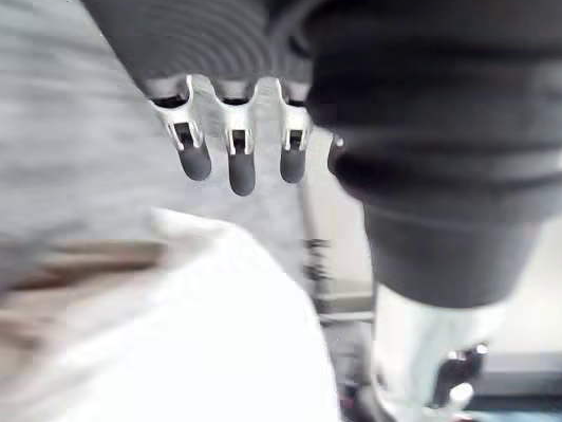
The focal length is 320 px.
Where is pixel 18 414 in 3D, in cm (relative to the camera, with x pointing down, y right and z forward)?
(8.3, -10.7, 12.4)

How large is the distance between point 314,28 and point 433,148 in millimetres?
27

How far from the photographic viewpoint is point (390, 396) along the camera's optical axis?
14.5cm

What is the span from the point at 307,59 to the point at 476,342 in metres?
0.085

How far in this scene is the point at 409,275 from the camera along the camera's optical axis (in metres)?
0.076

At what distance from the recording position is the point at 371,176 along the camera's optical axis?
0.063 m

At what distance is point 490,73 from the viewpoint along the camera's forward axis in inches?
1.75

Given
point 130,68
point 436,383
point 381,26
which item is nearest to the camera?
point 381,26

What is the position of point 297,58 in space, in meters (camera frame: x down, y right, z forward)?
(-0.027, 0.003, 0.058)

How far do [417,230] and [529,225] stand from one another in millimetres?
19

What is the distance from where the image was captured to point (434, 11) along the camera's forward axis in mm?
41

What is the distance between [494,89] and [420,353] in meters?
0.072

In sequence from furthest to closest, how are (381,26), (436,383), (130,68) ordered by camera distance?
(436,383)
(130,68)
(381,26)

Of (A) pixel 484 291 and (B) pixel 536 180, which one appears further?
(A) pixel 484 291

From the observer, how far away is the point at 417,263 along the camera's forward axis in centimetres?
7.3

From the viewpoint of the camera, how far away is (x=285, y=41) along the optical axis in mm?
56

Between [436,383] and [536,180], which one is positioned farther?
[436,383]

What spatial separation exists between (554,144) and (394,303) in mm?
50

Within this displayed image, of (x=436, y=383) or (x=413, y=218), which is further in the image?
(x=436, y=383)

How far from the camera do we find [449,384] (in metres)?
0.104

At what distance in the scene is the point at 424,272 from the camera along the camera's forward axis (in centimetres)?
7.4

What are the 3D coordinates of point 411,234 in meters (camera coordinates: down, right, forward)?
(0.005, 0.028, 0.068)

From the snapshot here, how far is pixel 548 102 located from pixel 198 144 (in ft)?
0.429
